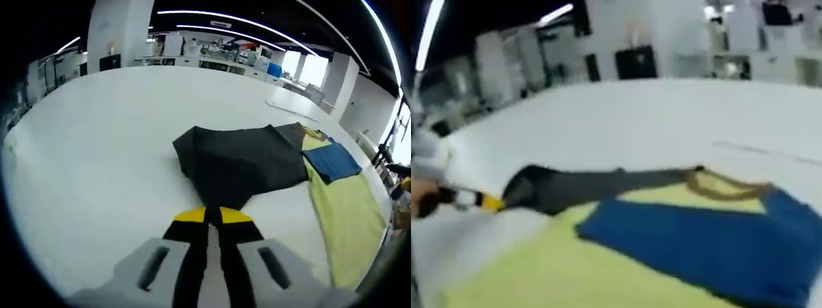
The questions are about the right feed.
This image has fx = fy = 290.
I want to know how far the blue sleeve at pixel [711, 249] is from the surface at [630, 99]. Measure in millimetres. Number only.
871

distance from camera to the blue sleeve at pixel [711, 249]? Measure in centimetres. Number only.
28.5

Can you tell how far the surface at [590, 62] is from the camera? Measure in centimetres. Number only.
353.9

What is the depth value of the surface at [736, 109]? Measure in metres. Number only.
0.742

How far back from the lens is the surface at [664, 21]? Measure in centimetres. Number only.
276.7

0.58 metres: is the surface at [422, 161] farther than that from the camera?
no

